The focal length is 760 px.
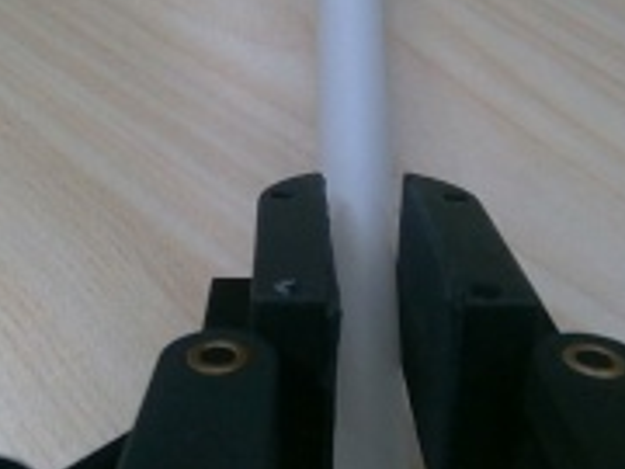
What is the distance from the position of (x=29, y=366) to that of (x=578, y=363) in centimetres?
9.3

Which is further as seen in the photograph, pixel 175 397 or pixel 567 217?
pixel 567 217

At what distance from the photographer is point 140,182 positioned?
0.14 metres

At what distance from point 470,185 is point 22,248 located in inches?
3.31

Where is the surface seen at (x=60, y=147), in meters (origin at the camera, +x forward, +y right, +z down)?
(0.147, -0.050, -0.017)

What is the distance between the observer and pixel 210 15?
161mm

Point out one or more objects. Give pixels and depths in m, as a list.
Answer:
- rod (352, 46): 0.137 m

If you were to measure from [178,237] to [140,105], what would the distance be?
0.03 m

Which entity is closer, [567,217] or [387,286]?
[387,286]

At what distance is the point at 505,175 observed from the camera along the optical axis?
144mm

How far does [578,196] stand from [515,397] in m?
0.07

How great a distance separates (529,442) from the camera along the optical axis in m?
0.07

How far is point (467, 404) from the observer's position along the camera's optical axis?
0.254 feet

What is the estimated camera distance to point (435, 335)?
0.08m

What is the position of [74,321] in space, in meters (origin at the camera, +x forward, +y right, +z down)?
(0.131, -0.042, 0.015)

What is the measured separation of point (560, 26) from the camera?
159mm

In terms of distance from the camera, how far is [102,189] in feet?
0.47

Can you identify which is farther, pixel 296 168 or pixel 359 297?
pixel 296 168
